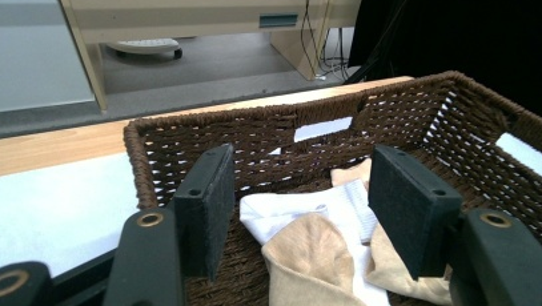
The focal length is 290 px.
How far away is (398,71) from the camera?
1.570 meters

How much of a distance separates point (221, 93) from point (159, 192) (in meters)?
1.407

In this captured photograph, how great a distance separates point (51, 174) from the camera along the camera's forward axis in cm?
32.7

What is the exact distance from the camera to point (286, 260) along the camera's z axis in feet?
0.766

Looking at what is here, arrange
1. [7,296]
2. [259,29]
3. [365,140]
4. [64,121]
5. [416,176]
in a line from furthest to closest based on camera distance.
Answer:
[259,29]
[64,121]
[365,140]
[416,176]
[7,296]

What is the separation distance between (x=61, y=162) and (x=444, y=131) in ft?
1.606

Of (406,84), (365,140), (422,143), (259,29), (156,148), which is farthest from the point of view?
(259,29)

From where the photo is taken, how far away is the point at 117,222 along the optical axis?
29.2 centimetres

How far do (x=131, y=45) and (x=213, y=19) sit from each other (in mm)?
653

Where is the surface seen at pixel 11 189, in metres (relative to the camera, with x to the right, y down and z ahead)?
(-0.276, 0.039, 0.306)

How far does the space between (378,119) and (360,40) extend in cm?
142.6

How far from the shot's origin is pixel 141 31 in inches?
49.78

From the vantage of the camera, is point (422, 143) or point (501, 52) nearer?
point (422, 143)

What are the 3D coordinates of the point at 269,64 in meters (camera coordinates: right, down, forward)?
(-0.009, -0.594, 1.935)

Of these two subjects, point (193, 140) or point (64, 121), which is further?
point (64, 121)

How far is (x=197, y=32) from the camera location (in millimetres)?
1371

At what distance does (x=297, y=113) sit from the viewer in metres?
0.282

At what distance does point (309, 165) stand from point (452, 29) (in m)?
1.382

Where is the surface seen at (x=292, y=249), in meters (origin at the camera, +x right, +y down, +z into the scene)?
(0.017, 0.079, 0.238)

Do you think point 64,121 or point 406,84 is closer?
point 406,84

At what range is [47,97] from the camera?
1259mm

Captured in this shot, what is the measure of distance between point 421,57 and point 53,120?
179.6cm

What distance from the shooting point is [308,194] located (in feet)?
1.059
